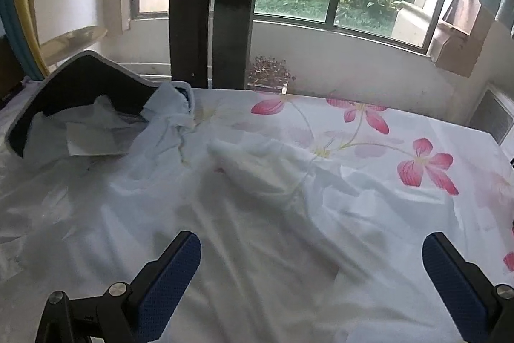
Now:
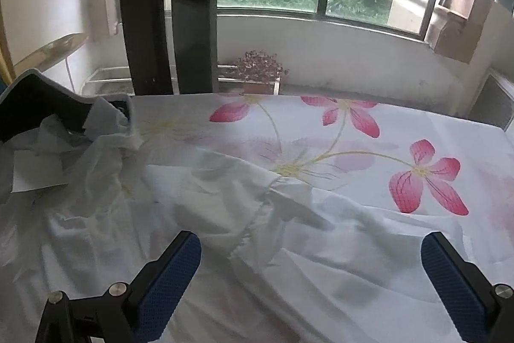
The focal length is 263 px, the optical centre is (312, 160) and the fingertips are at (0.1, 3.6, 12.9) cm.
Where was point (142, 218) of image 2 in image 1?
[204, 182]
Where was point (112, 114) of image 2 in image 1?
[176, 97]
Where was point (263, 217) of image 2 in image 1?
[309, 182]
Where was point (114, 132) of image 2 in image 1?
[177, 112]
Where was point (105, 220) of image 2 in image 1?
[168, 184]
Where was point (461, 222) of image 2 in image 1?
[453, 197]
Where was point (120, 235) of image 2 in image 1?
[185, 195]
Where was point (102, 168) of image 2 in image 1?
[165, 141]
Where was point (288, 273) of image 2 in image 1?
[329, 222]
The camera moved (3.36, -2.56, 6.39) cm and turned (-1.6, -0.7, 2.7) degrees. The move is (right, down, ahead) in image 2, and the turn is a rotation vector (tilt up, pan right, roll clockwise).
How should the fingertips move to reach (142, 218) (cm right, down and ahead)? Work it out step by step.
Same point in image 1: (204, 182)
Lens distortion: too large to triangulate
Estimated depth ≈ 16.9 cm
Right of the camera ≈ -13.3 cm
Down from the camera ≈ 4.5 cm
From the fingertips = (right, down, depth) - fingertips = (-13.3, 4.5, 16.9) - (0.1, 3.6, 12.9) = (-13.4, 0.9, 4.0) cm
Between the fingers? no
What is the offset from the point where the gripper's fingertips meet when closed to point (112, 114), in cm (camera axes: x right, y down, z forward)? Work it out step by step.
Same point in image 1: (176, 97)
Lens distortion: too large to triangulate
Estimated depth ≈ 17.5 cm
Right of the camera ≈ -17.2 cm
Down from the camera ≈ -4.0 cm
From the fingertips = (right, down, depth) - fingertips = (-17.2, -4.0, 17.5) - (0.1, 3.6, 12.9) = (-17.3, -7.6, 4.6) cm
Between the fingers? no
